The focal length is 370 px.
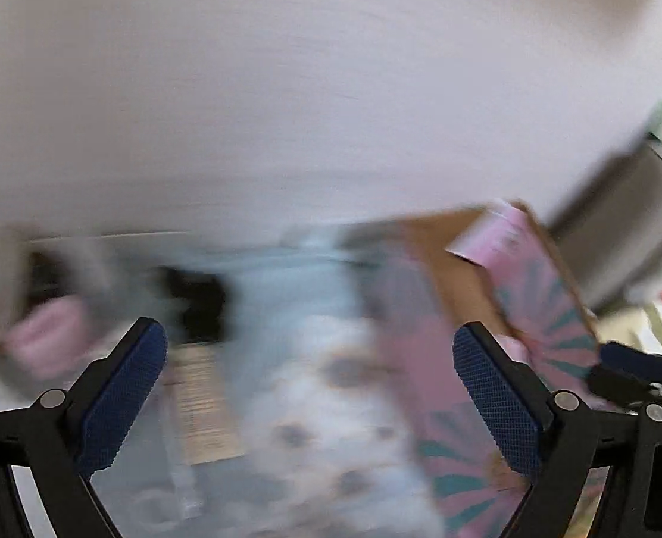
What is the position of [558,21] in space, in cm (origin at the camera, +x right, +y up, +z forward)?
(19.4, 19.9, 20.9)

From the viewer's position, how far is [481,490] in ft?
0.908

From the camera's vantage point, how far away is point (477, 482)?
281 mm

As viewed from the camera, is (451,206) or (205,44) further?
(451,206)

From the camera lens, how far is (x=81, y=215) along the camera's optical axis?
26.2 centimetres

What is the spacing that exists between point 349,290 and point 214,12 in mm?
293

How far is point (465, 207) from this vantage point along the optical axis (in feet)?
1.314

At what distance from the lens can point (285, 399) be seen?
30.9 centimetres

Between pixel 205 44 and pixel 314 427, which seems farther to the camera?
pixel 314 427

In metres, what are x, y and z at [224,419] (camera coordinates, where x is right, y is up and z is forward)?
(-0.086, -0.126, 0.279)

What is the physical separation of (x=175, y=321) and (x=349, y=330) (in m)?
0.167

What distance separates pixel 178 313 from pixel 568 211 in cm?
58.2

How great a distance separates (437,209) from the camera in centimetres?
40.4

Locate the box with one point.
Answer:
(452, 280)

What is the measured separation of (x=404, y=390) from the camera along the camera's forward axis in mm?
341

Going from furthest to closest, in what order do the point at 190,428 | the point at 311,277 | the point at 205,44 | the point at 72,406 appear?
1. the point at 311,277
2. the point at 190,428
3. the point at 205,44
4. the point at 72,406

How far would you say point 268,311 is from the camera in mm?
351

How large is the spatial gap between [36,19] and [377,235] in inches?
15.14
